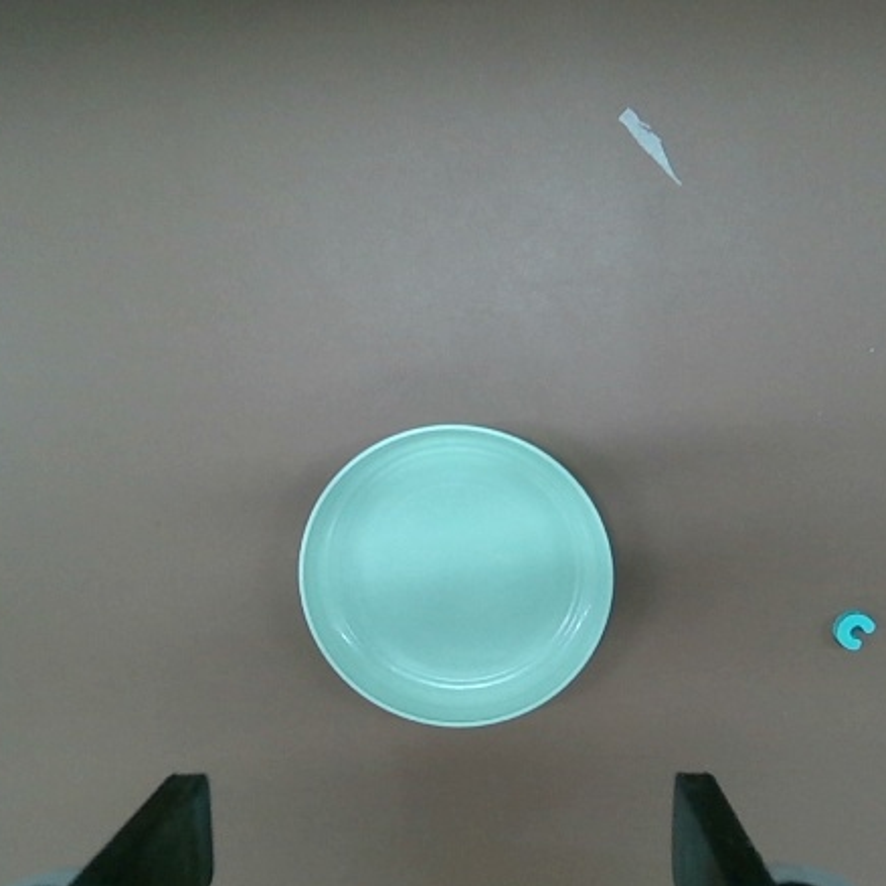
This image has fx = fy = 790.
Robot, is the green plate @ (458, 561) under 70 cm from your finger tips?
Yep.
